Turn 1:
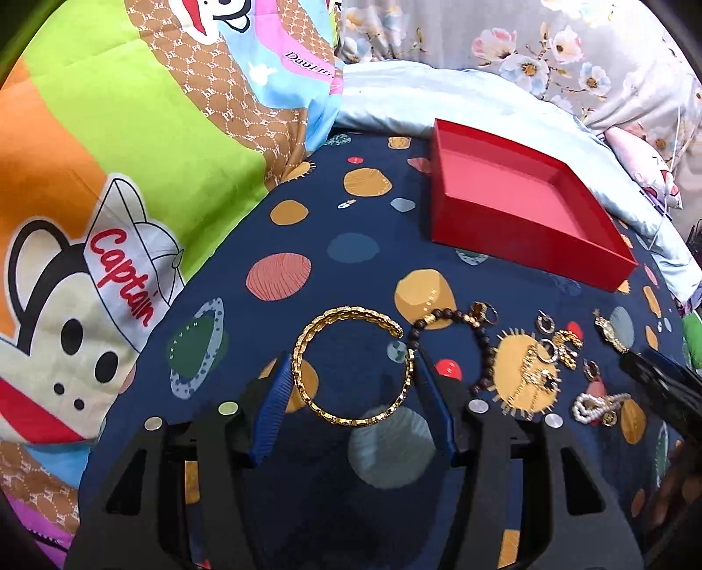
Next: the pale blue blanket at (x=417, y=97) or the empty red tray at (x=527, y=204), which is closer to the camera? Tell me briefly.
Pretty sure it's the empty red tray.
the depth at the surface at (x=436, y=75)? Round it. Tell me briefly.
Its depth is about 72 centimetres.
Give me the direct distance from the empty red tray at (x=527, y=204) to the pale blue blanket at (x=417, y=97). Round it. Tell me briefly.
Roughly 33 centimetres.
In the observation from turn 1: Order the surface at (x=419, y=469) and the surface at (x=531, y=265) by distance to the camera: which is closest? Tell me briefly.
The surface at (x=419, y=469), it seems.
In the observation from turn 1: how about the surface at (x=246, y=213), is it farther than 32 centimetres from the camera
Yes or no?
No.
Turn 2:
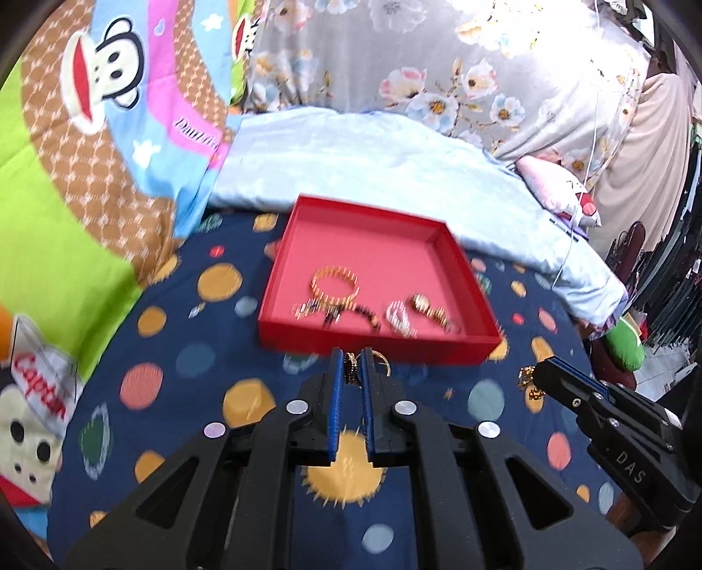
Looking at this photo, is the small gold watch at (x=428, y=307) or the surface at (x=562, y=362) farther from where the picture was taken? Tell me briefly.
the small gold watch at (x=428, y=307)
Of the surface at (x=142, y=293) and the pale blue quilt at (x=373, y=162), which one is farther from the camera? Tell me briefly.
I'd go with the pale blue quilt at (x=373, y=162).
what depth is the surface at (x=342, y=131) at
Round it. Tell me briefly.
Around 81 centimetres.
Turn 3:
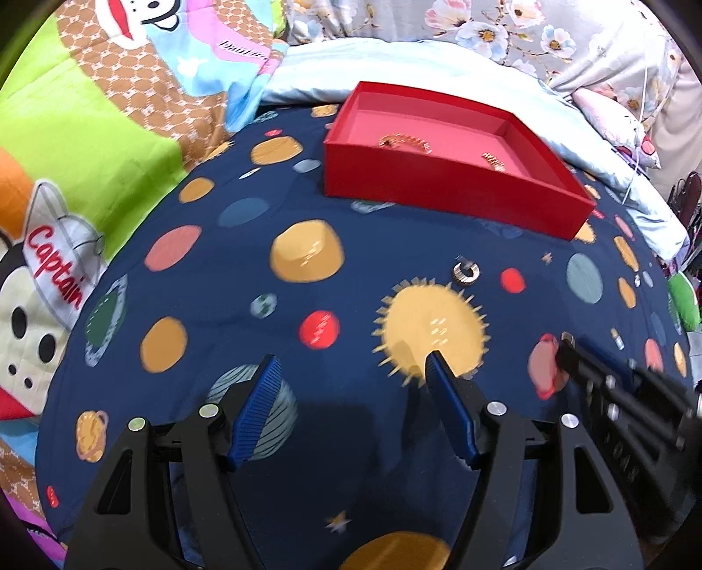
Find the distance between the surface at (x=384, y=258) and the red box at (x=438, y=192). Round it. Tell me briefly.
Somewhere around 7 centimetres.
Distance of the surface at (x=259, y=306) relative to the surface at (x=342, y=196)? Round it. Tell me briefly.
Close to 11 centimetres.
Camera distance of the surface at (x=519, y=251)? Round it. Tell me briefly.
18 centimetres, roughly.
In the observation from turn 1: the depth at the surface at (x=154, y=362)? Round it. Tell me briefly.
14 centimetres or so.
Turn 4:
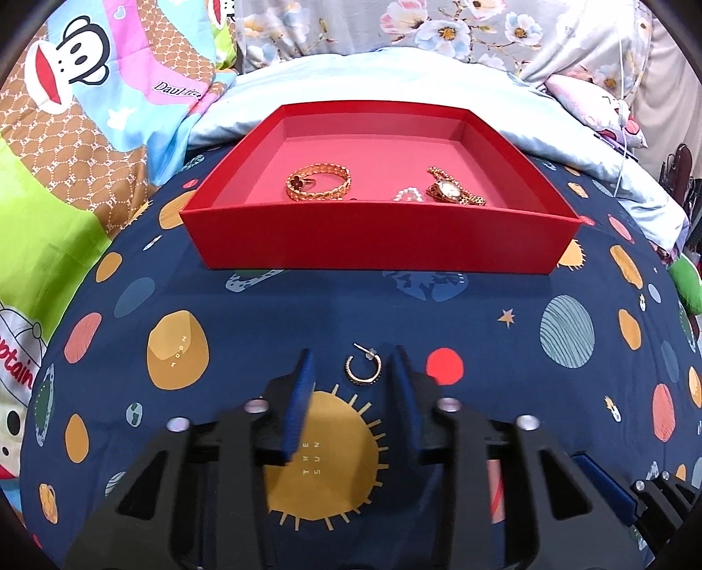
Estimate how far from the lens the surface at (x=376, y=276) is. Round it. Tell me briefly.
The camera is 15 centimetres from the surface at (x=376, y=276).
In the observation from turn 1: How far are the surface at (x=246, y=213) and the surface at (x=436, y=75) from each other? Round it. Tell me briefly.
Roughly 93 centimetres.
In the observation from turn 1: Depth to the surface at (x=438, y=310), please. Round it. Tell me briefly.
I'd say 18 centimetres.
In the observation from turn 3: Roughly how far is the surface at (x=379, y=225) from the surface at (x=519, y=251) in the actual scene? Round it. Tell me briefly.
About 11 centimetres, straight-line.
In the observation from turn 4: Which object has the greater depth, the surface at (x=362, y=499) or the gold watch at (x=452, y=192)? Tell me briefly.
Looks like the gold watch at (x=452, y=192).
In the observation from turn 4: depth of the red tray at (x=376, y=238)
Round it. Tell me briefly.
I'd estimate 14 centimetres.
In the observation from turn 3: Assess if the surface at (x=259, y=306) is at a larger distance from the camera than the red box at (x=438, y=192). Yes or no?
No.
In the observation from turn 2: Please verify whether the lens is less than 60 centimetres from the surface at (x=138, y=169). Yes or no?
Yes.
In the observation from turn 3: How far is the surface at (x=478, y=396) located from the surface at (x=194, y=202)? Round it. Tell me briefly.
~25 centimetres
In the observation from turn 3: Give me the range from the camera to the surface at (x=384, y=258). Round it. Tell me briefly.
The camera is 17 centimetres from the surface at (x=384, y=258).
